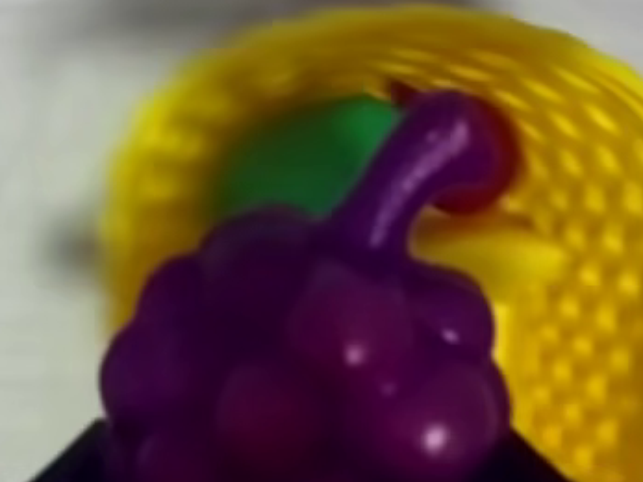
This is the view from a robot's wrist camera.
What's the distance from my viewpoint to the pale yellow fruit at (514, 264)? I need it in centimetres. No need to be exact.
I'd estimate 27 cm.
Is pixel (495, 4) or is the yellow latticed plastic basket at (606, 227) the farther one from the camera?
Pixel (495, 4) is the farther one.
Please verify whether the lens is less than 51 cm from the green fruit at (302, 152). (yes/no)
Yes
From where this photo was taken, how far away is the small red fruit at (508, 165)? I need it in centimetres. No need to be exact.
I'd say 28 cm.
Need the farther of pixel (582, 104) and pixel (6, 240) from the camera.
I think pixel (6, 240).
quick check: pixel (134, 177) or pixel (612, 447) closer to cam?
Pixel (134, 177) is closer.
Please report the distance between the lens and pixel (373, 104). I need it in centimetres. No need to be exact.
Somewhere near 26 cm.
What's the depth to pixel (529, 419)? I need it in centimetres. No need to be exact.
About 30 cm.
